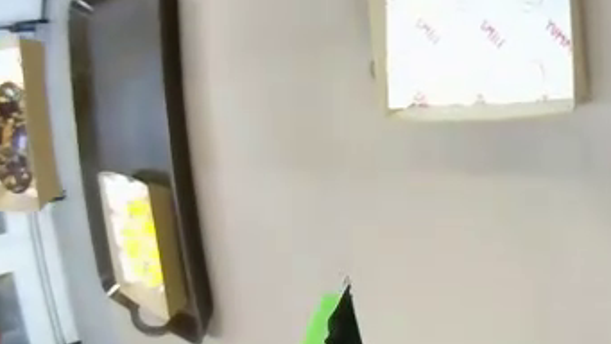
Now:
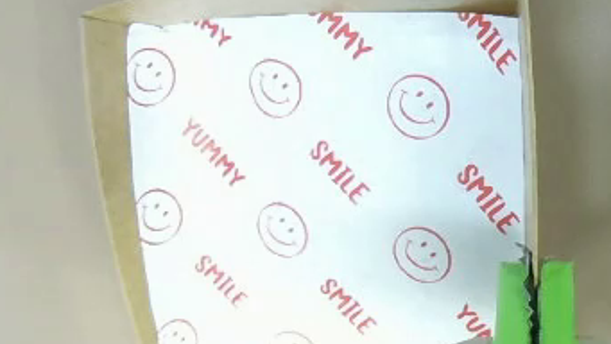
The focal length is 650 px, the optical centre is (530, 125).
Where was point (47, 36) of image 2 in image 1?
out of view
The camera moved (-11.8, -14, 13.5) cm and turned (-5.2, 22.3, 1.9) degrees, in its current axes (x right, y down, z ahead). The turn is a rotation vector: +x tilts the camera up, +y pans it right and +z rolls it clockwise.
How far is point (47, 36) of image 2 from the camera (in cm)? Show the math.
Same point in image 1: out of view, so can't triangulate
Estimated depth ≈ 18.8 cm
